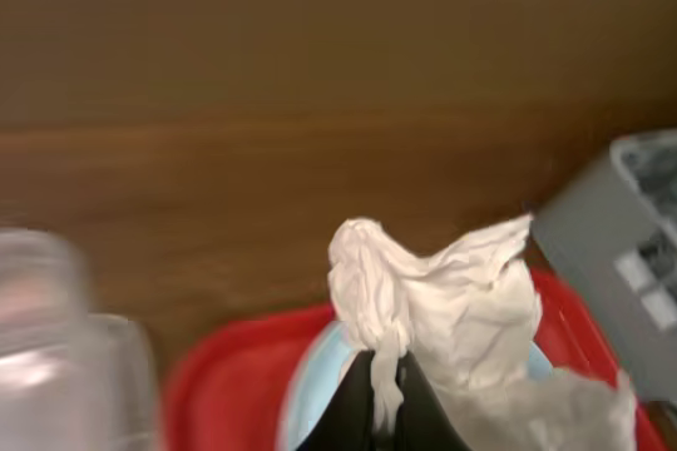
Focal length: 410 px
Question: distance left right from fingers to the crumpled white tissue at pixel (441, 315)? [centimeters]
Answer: 1.8 right

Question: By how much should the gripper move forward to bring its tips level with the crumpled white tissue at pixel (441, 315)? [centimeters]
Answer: 3.7

